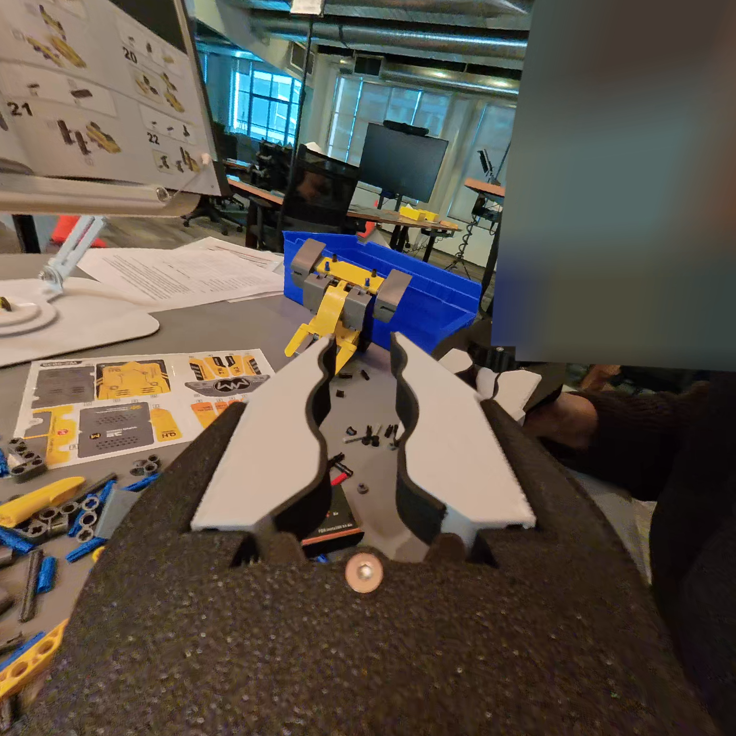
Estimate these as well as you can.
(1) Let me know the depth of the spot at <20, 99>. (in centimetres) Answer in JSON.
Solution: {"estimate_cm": 21}
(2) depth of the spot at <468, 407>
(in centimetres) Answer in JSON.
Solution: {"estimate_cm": 9}
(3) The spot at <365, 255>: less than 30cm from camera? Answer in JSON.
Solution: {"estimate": false}
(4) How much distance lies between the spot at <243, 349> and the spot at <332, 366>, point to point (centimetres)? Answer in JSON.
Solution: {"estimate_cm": 28}
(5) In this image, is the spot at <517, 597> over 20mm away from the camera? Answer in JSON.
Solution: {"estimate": true}
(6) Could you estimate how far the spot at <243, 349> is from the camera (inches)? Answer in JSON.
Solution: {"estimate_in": 15}
